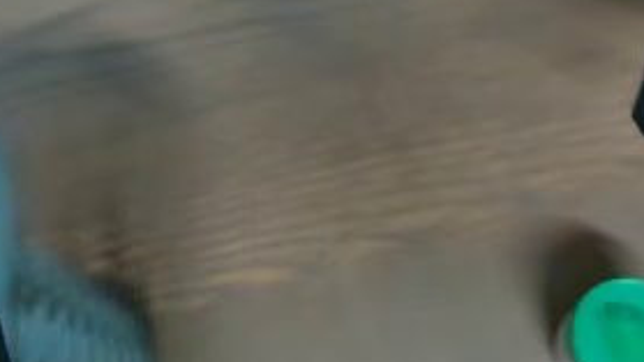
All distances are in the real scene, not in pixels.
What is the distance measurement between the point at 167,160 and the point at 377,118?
16.6cm

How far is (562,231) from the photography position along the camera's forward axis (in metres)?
0.524

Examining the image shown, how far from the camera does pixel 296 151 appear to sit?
0.576 meters

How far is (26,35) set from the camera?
0.651m

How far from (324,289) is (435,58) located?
0.195 meters

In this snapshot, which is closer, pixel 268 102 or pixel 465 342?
pixel 465 342

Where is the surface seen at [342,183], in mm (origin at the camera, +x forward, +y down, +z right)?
(562, 1, 16)

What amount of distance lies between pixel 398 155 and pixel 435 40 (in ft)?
0.329

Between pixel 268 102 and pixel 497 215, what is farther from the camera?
pixel 268 102

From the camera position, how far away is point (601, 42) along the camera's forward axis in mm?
559

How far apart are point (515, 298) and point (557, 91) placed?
158 mm

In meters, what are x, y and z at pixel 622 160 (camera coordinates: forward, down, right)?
(0.530, -0.015, 0.216)

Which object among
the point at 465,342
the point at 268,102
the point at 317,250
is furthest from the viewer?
the point at 268,102

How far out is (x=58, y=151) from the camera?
0.611 metres

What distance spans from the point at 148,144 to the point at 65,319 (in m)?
0.242

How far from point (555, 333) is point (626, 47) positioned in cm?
22.2

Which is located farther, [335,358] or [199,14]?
[199,14]

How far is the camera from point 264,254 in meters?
0.556

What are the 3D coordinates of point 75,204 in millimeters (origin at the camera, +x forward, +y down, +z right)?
(594, 16, -189)

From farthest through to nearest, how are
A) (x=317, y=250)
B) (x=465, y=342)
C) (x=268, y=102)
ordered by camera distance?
1. (x=268, y=102)
2. (x=317, y=250)
3. (x=465, y=342)

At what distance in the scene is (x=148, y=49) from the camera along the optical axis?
24.65 inches

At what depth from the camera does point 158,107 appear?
60.7 centimetres

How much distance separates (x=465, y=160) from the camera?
55.1cm
